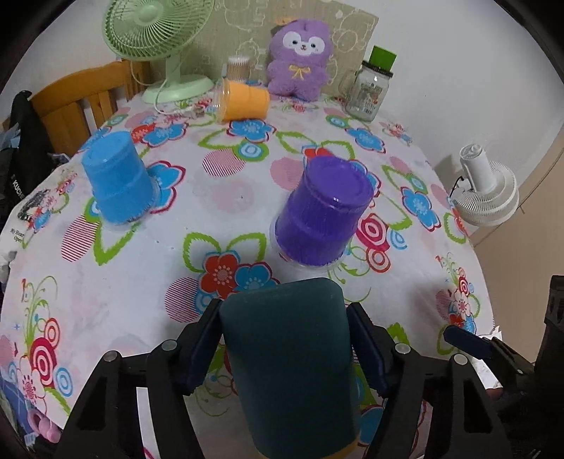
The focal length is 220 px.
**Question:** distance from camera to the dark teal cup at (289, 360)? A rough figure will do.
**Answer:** Looks like 9 centimetres.

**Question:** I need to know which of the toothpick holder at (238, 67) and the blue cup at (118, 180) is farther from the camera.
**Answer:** I'd go with the toothpick holder.

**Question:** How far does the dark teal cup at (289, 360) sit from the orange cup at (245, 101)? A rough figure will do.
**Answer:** Around 33 centimetres.

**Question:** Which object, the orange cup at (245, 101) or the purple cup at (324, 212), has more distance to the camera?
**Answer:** The farther one is the orange cup.

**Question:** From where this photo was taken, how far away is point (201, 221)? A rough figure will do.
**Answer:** Its depth is about 20 centimetres.

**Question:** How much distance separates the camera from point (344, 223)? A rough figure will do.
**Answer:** Somewhere near 15 centimetres.

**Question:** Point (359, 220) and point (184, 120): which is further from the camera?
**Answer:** Point (184, 120) is the more distant one.

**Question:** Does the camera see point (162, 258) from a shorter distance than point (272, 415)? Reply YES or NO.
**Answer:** NO.

